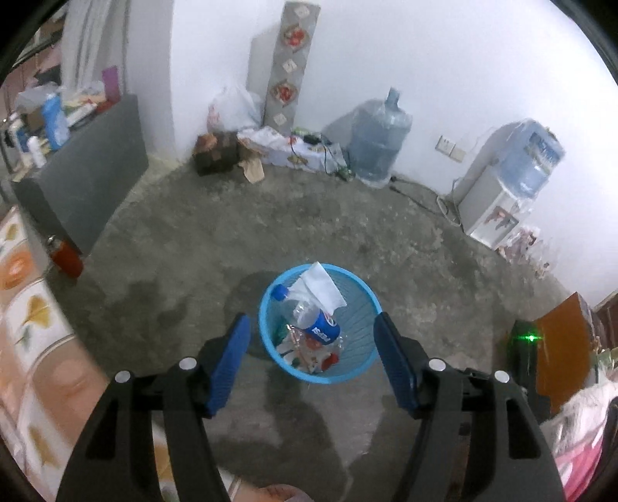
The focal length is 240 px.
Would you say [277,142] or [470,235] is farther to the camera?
[470,235]

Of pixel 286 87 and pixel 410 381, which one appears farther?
pixel 286 87

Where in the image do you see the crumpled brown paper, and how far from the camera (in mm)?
(253,170), 969 mm

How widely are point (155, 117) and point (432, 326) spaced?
1.42 metres

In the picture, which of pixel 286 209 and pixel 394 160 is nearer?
pixel 286 209

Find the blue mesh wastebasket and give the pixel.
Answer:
(363, 359)

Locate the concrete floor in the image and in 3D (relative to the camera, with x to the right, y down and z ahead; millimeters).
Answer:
[270, 231], at (-138, -100, 836)

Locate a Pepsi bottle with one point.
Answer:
(315, 322)

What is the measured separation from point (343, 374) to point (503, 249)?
1346 millimetres

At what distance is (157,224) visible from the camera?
0.75 metres

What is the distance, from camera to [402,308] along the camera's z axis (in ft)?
2.50

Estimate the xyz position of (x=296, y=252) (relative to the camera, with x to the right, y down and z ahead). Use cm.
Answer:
(-4.3, -2.5, 80.6)

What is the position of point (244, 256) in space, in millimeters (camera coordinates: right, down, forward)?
(-209, -12, 756)

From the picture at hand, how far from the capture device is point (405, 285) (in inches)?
32.31

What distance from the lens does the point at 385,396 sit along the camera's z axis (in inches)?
22.85

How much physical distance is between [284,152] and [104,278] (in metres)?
0.90

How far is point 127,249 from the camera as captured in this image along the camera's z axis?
66.5 centimetres

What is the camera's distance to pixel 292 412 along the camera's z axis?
0.52m

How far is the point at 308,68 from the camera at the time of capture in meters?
0.92

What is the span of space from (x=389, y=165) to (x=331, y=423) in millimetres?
1113

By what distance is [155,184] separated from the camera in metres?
0.86
